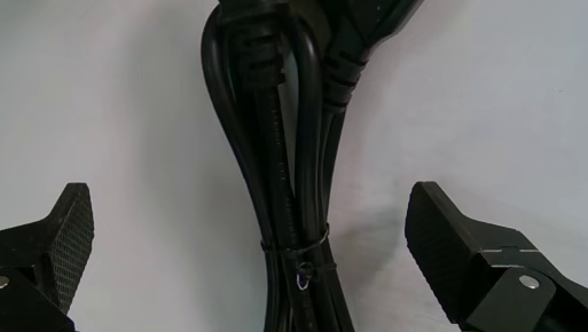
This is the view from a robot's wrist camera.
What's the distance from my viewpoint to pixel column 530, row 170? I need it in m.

0.167 m

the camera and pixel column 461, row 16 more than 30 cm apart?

no

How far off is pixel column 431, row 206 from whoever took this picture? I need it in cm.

14.7 cm

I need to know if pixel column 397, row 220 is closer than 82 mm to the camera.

no

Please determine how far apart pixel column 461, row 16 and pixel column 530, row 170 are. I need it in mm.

53 mm

